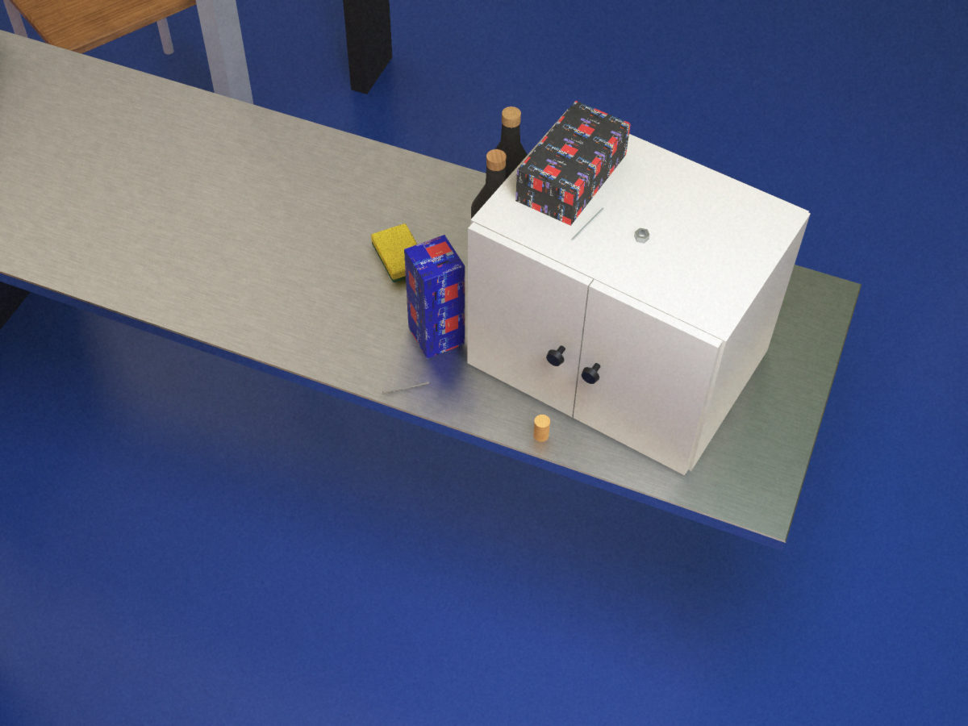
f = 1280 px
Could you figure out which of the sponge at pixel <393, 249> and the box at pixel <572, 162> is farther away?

The sponge

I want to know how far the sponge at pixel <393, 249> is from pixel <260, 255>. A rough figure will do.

23 centimetres

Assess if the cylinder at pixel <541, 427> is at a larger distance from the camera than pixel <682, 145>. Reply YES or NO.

NO

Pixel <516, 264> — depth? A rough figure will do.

183 centimetres

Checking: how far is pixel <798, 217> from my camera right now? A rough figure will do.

185 centimetres

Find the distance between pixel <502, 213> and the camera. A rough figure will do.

185 centimetres

